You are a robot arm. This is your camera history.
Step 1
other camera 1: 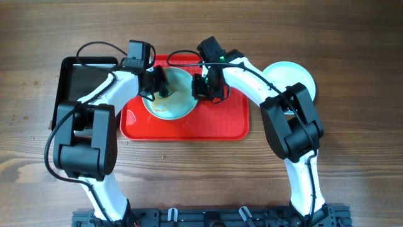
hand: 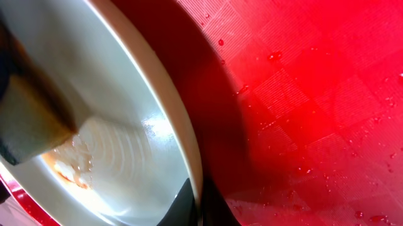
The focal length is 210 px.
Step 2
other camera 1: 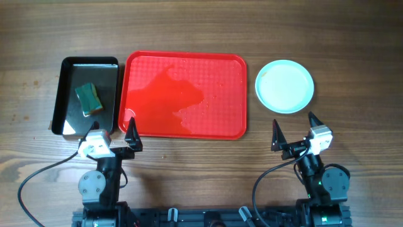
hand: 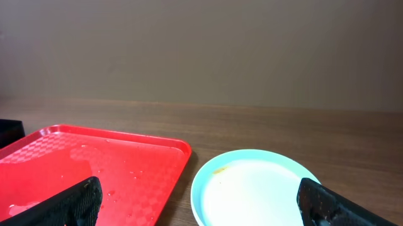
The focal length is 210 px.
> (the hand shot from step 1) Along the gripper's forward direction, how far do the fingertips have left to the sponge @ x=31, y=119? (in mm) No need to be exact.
26 mm.
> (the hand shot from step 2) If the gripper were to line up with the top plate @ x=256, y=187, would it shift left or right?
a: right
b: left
a
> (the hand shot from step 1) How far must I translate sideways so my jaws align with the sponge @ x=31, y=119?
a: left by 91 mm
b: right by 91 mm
a
